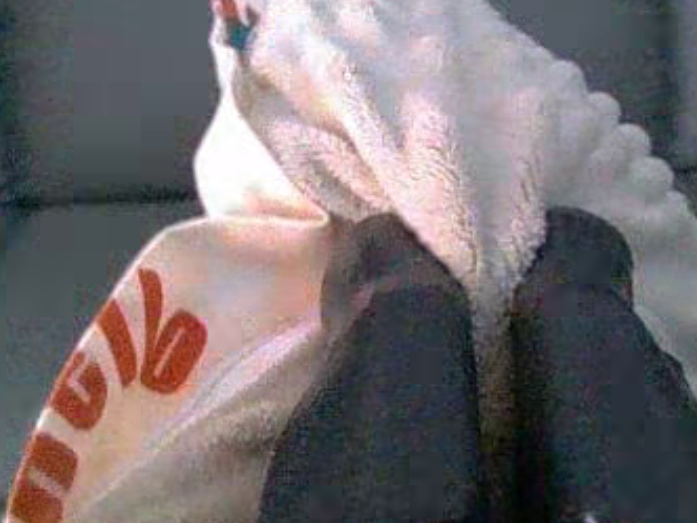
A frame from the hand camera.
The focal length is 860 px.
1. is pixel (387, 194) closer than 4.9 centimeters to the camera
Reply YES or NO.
NO
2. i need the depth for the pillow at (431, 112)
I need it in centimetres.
10.2 centimeters
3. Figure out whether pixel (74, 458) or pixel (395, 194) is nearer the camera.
pixel (395, 194)
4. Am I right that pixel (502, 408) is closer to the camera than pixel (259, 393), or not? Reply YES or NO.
YES
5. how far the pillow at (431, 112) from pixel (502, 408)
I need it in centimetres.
3.9 centimeters
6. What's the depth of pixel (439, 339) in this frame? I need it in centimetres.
7.0 centimeters
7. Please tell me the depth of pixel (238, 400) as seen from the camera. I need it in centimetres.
10.0 centimeters
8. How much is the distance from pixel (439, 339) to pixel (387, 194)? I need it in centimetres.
3.0 centimeters
